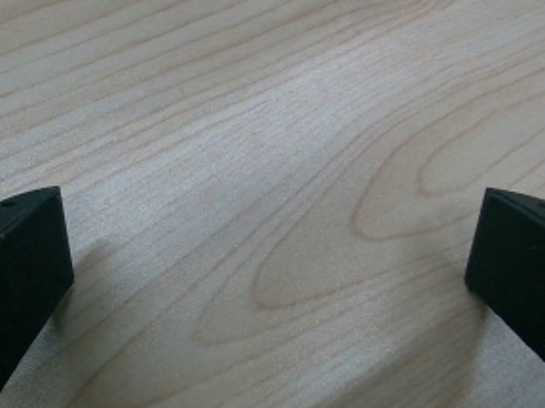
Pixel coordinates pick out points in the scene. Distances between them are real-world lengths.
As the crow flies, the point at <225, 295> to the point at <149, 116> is 4cm.
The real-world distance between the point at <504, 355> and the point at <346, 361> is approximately 3cm.
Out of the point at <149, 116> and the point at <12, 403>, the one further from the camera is the point at <149, 116>.
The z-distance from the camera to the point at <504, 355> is 7cm.
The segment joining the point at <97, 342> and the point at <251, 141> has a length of 5cm.
